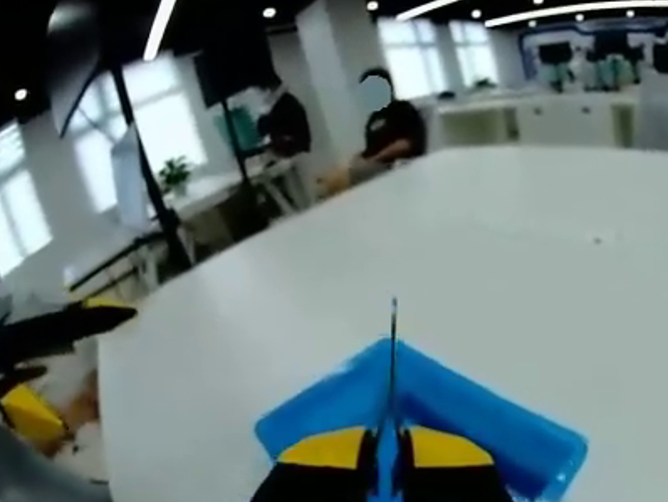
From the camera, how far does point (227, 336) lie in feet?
1.456

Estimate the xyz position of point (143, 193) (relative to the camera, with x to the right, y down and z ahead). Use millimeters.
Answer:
(-444, -130, 733)

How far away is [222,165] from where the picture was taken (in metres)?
3.804

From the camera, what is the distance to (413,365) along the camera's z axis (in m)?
0.234

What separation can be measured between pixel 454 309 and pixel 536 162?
24.06 inches

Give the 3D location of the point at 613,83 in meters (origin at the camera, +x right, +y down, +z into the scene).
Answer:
(3.613, -2.301, 3.240)

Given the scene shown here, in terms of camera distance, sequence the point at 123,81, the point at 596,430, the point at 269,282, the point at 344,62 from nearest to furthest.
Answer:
the point at 596,430, the point at 269,282, the point at 123,81, the point at 344,62

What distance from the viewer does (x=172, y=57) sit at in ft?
10.775

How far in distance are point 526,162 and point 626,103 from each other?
189.3 cm

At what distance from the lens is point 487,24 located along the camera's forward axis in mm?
4925

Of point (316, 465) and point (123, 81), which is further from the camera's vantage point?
point (123, 81)

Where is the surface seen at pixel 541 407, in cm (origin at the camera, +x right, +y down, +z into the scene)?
(14.6, 11.4, 20.6)

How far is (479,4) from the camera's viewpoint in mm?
4510

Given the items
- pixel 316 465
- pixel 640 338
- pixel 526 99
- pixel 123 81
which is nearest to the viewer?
pixel 316 465

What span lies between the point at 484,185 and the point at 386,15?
484.2 cm

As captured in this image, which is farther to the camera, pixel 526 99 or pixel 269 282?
pixel 526 99

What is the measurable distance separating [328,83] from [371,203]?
3.262 metres

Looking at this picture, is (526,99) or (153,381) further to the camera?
(526,99)

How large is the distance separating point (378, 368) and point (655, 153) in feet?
2.932

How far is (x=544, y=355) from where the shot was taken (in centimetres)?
24.9

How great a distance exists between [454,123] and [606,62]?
9.147ft

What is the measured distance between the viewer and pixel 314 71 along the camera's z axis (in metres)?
3.613

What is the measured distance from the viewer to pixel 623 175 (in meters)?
0.525
